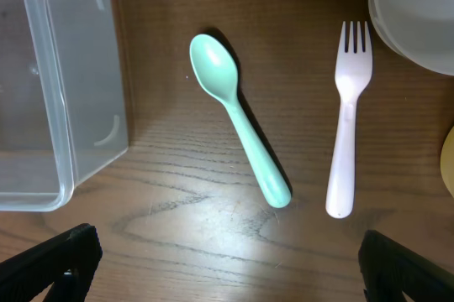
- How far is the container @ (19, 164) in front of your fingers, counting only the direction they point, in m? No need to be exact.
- ~0.18 m
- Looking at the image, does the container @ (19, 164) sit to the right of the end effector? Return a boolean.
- false
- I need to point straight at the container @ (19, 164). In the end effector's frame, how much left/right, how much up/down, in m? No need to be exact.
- 0.22 m left, then 0.06 m down
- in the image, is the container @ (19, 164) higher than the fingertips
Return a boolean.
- true
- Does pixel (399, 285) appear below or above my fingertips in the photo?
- below
